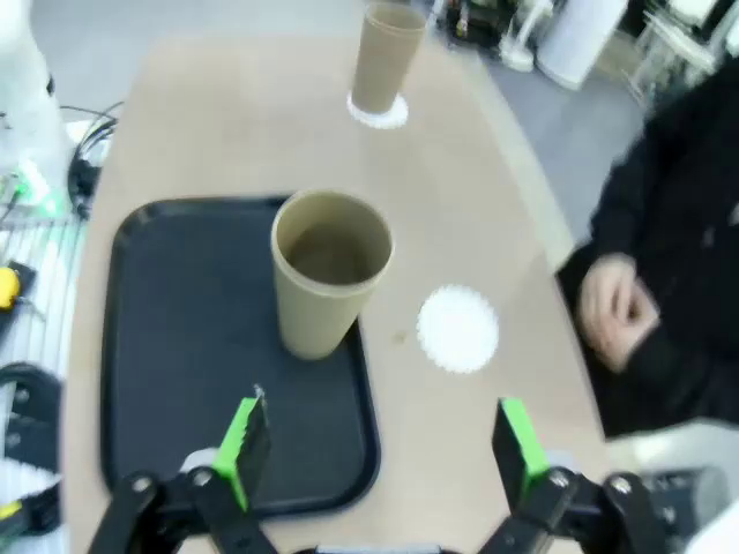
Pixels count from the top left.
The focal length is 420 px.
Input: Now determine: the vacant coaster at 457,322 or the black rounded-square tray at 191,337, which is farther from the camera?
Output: the vacant coaster
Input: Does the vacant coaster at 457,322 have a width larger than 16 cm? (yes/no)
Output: no
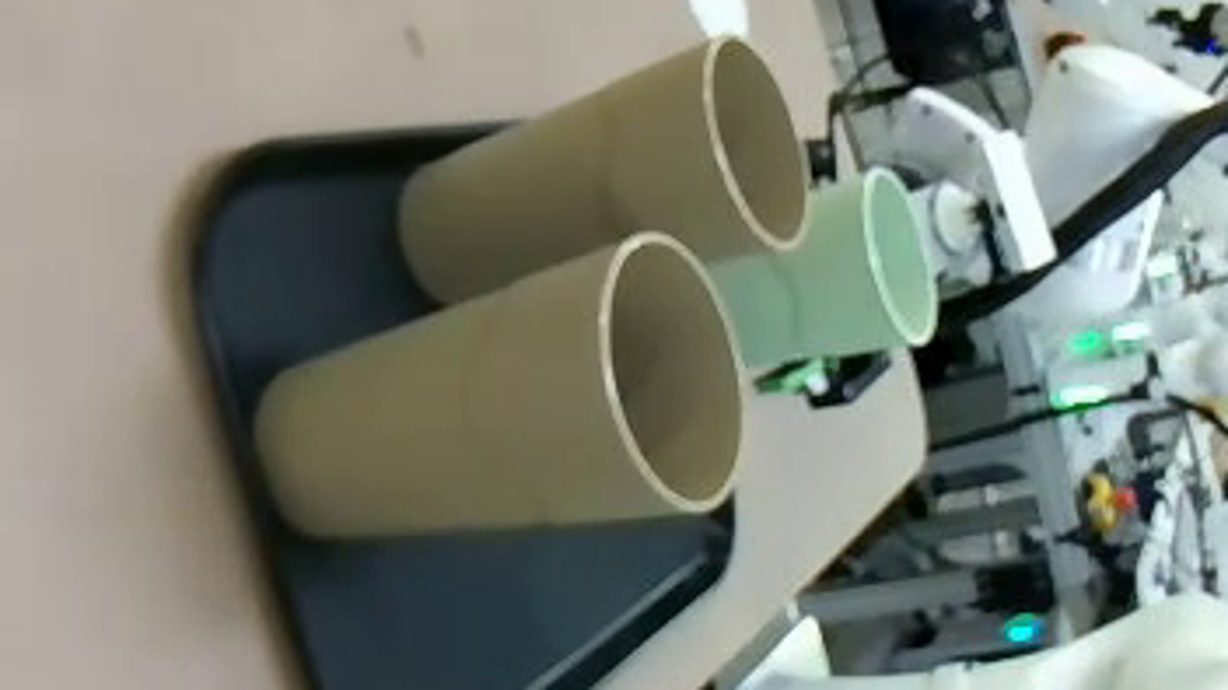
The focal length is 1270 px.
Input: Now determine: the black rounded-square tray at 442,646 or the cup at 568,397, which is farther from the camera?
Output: the black rounded-square tray
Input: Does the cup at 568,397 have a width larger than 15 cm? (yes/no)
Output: no
